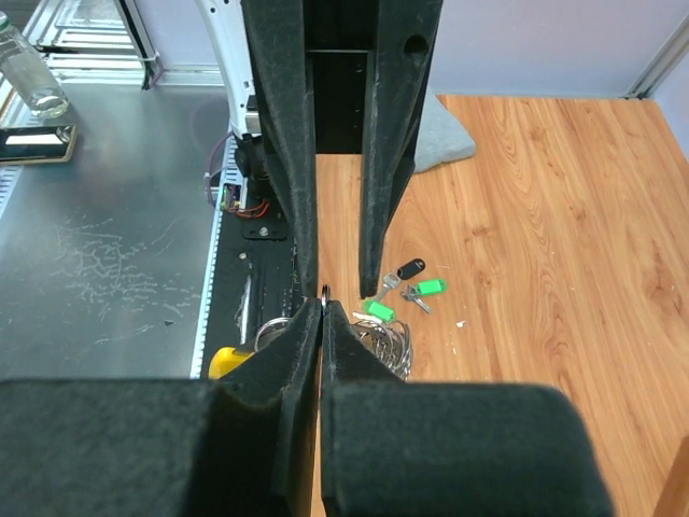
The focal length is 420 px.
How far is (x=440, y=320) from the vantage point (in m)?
0.608

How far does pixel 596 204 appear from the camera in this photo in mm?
722

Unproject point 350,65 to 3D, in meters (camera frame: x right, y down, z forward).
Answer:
(0.004, -0.074, 0.161)

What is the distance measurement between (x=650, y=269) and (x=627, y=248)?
0.154 feet

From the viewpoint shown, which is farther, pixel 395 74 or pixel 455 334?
pixel 455 334

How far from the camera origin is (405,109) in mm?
137

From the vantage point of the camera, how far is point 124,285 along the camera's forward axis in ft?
2.001

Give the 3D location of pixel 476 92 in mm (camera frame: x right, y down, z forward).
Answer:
(291, -352, 897)

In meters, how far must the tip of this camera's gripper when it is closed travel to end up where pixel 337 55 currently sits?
0.096

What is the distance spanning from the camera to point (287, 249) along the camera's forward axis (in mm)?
653

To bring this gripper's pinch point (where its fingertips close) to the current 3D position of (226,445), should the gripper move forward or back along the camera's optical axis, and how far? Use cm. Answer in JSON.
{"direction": "back", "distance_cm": 11.1}

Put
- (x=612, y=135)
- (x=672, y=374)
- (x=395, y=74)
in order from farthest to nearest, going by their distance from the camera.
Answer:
(x=612, y=135), (x=672, y=374), (x=395, y=74)

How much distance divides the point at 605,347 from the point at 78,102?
3.265 ft

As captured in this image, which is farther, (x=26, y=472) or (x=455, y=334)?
(x=455, y=334)

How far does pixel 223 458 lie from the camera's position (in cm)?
3.7

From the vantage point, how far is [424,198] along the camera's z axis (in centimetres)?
71.2

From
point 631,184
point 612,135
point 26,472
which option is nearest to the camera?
point 26,472

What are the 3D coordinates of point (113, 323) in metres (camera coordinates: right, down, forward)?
(-0.319, 0.095, 0.582)

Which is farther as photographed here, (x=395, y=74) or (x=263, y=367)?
(x=395, y=74)

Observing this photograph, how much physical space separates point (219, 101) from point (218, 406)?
2.827 ft

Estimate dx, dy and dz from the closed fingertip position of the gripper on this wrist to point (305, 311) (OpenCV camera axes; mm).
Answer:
(-5, -2, -20)

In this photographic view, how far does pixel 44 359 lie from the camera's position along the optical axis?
21.82 inches

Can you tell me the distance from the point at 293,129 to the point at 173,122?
733 mm

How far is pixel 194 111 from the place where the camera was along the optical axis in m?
0.791

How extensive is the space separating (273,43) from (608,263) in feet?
2.302

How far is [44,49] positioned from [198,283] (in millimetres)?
664

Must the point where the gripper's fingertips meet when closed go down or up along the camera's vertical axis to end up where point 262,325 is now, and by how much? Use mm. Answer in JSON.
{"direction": "down", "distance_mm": 79}
